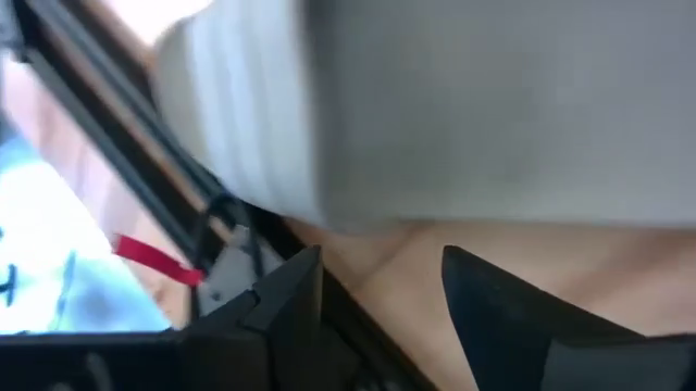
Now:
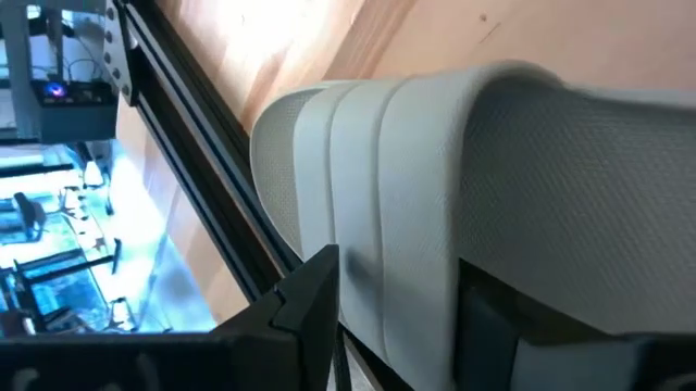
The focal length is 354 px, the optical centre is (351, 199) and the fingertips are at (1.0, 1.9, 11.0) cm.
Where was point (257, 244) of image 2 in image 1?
[173, 186]
